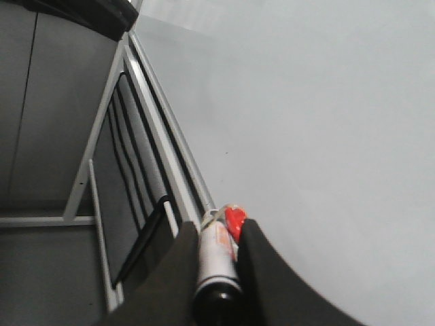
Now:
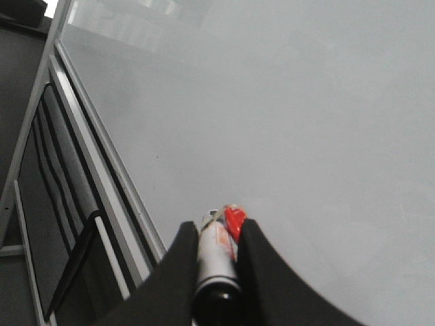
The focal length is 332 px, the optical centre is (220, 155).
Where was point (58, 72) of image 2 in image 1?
[132, 61]
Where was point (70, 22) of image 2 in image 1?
[143, 13]
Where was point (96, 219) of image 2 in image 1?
[165, 203]
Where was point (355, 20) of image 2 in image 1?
out of view
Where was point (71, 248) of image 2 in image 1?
[141, 228]
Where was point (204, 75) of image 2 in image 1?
[279, 77]
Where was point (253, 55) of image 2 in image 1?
[333, 62]
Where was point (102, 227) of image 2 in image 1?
[170, 211]
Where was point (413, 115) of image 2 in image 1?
out of view
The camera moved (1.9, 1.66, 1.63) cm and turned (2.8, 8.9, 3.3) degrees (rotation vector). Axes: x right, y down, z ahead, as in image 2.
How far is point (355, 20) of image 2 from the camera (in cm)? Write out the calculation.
Same point in image 1: out of view, so can't triangulate
Depth ≈ 22.7 cm
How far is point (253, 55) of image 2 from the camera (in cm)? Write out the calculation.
Same point in image 1: (333, 62)
Lens distortion: small
Without the rotation = (333, 62) rotated by (-2.8, -8.9, -3.3) degrees = (272, 78)
Disparity in y = 78 - 55 = 23 px
Pixels from centre = 78 - 155 = -77 px
Depth = (focal length · move down - pixels from centre · move ahead) / disparity = (332 · 1.66 - (-77) · 1.63) / 23 = (551.12 - (-125.51)) / 23 = 676.63 / 23 = 29.4 cm
